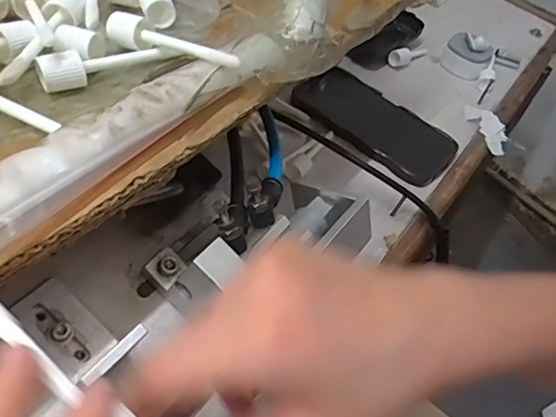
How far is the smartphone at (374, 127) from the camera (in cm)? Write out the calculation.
Edges: (309, 80), (445, 170)
True size across the view ≈ 16.3 cm
Apparent size = √((445 - 309)² + (170 - 80)²) = 163 px
Focal length ≈ 500 px
Depth = focal length × true size / apparent size = 500 × 16.3 / 163 = 50.0 cm
